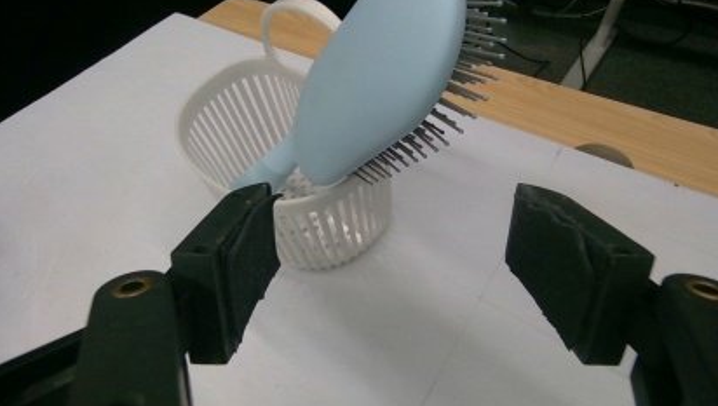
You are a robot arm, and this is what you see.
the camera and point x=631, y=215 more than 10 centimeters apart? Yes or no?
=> Yes
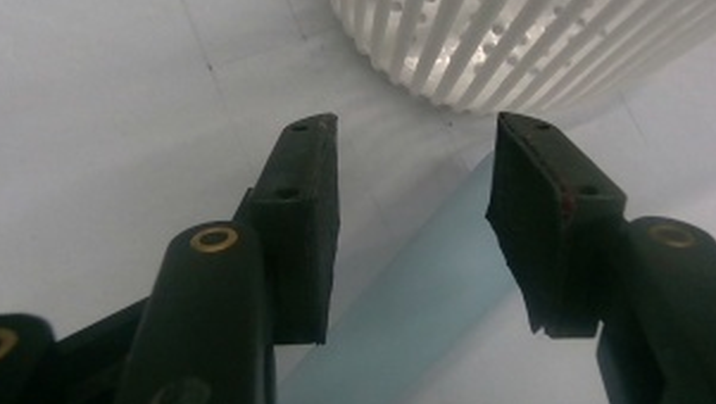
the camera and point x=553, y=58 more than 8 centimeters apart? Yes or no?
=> Yes
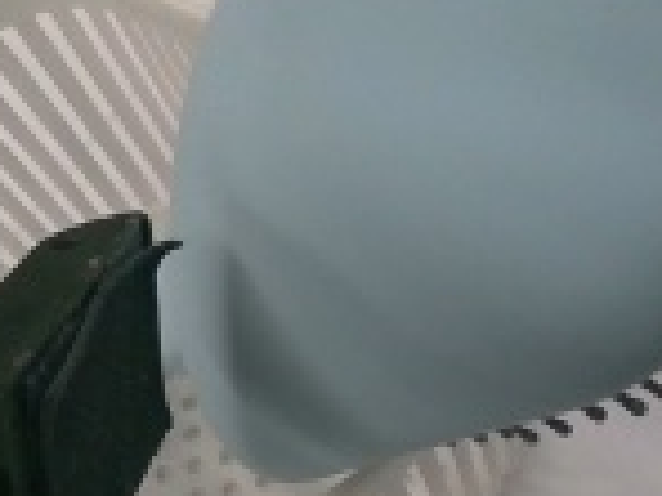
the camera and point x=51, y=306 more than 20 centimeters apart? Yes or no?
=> No
